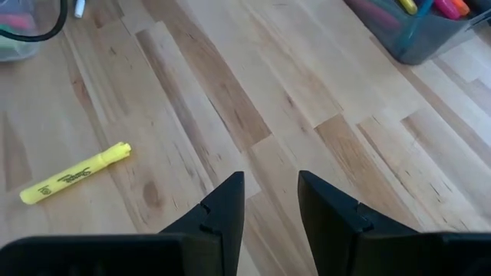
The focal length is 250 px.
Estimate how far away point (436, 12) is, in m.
0.326
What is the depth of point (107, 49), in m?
0.344
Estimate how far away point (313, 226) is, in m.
0.090
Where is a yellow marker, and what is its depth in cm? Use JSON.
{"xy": [74, 173], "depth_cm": 27.1}
